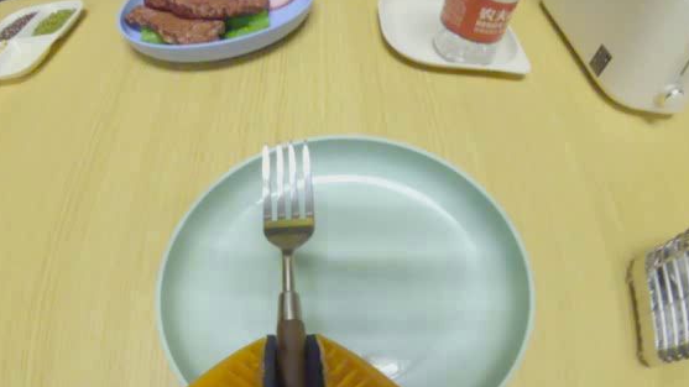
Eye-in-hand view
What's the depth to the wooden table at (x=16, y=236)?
22 cm.

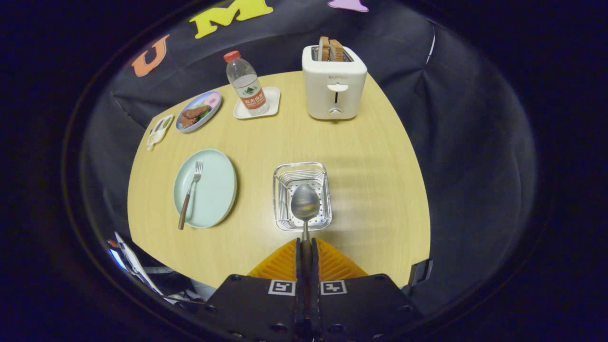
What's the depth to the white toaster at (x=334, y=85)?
23 cm.

